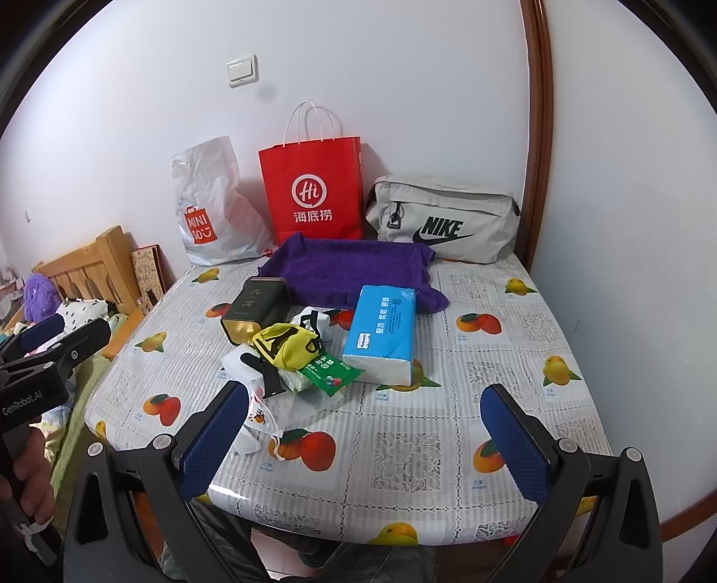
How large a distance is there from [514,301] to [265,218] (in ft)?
2.231

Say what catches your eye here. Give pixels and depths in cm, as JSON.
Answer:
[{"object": "green wipes pack", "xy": [330, 372], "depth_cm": 33.3}, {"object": "yellow cloth pouch", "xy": [289, 343], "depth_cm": 33.4}, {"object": "purple towel", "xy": [354, 269], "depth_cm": 60.6}, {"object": "blue tissue pack", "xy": [383, 332], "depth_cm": 36.7}]

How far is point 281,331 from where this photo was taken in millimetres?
387

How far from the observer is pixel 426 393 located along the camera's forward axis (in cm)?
35.1

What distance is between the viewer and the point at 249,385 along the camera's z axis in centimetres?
33.8

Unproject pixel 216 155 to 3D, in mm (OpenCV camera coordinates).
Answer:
(-335, -338, 492)

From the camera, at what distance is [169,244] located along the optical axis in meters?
0.825

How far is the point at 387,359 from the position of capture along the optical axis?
0.340m

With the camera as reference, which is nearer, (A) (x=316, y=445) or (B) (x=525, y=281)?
(A) (x=316, y=445)

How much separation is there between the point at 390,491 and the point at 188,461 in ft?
0.846

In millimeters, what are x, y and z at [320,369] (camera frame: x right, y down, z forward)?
(-55, 80, 337)

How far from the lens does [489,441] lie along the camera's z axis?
0.283m

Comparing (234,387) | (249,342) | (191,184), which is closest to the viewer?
(234,387)

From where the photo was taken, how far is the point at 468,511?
0.725ft

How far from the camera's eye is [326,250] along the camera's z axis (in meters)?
0.662

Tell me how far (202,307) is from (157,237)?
22.53 inches

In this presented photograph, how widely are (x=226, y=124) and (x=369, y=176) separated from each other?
1.488 ft

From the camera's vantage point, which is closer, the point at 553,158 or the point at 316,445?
the point at 316,445
